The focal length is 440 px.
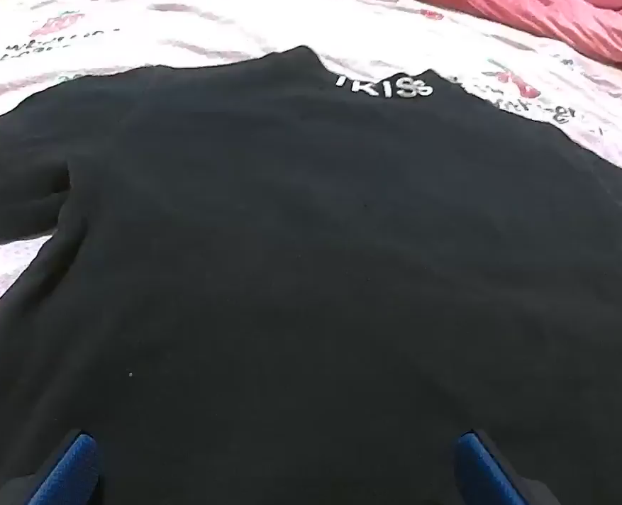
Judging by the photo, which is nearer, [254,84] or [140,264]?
[140,264]

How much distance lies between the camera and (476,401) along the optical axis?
14.7cm

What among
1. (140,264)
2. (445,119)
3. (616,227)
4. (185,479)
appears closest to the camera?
(185,479)

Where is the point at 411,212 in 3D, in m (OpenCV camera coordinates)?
(0.052, -0.022, 0.224)

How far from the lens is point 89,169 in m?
0.197

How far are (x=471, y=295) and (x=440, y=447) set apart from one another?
78 mm

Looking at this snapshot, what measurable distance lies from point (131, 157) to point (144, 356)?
120mm

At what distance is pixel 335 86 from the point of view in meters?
0.340

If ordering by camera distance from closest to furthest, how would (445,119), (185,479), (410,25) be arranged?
(185,479) < (445,119) < (410,25)

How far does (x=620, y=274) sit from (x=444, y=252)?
136 millimetres

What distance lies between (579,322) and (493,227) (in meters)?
0.071

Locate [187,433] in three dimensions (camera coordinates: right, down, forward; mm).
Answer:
(-37, 54, 120)

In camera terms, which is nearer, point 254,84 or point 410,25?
point 254,84

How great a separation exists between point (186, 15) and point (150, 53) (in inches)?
4.86

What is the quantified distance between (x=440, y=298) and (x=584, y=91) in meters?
0.596

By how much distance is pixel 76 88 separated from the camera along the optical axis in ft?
0.886

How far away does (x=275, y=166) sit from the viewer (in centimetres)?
22.7

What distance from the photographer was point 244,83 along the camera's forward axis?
12.01 inches

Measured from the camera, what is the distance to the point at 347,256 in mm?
191

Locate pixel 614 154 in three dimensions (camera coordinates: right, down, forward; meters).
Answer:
(0.330, -0.118, 0.385)

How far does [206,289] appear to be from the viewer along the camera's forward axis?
162 millimetres

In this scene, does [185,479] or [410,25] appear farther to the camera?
[410,25]

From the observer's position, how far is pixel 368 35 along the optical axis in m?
0.483
